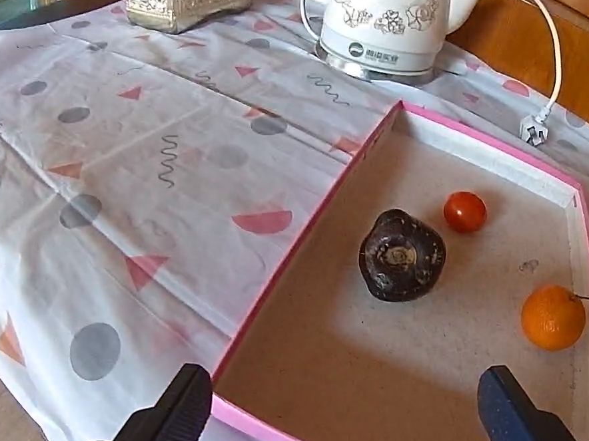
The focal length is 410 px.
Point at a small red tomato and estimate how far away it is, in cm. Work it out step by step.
Position in the image: (464, 210)
Opposite edges: (465, 191), (465, 232)
Size in the image = 232 − 191 = 41 px
Physical size ≈ 2.8 cm
Depth = focal length × physical size ÷ size in the image = 410 × 2.8 ÷ 41 = 28.0 cm
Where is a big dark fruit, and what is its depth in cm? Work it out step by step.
Position in the image: (400, 255)
Opposite edges: (377, 298), (423, 223)
Size in the image = √((423 − 377)² + (298 − 223)²) = 88 px
Physical size ≈ 4.8 cm
Depth = focal length × physical size ÷ size in the image = 410 × 4.8 ÷ 88 = 22.4 cm
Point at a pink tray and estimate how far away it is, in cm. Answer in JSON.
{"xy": [364, 387], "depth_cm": 18.8}
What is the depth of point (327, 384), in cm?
18.6
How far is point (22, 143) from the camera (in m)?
0.253
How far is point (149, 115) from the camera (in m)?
0.310
